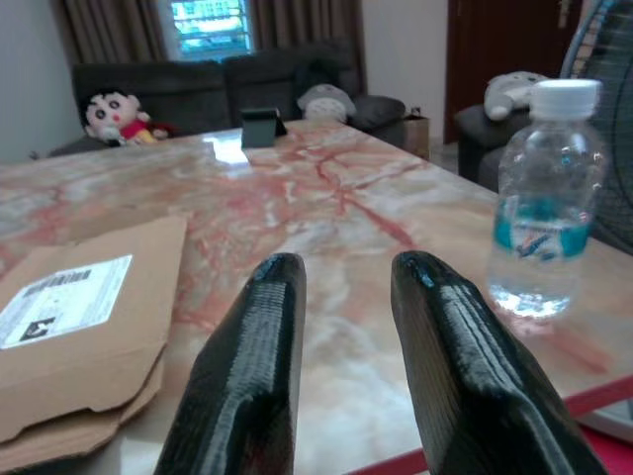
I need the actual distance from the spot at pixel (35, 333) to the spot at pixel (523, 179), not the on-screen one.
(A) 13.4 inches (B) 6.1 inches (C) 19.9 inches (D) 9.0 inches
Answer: (A) 13.4 inches
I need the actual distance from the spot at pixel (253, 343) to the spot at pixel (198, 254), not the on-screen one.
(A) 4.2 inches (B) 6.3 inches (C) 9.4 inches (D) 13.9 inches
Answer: (D) 13.9 inches
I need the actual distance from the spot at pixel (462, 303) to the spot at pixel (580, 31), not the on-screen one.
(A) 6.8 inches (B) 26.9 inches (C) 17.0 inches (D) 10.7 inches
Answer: (C) 17.0 inches
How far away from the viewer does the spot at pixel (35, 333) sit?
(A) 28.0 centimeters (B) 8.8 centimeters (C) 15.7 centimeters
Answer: (A) 28.0 centimeters
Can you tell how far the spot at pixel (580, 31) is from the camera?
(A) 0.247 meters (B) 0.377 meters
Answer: (B) 0.377 meters
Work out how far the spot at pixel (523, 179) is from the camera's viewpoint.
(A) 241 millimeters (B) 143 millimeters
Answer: (A) 241 millimeters
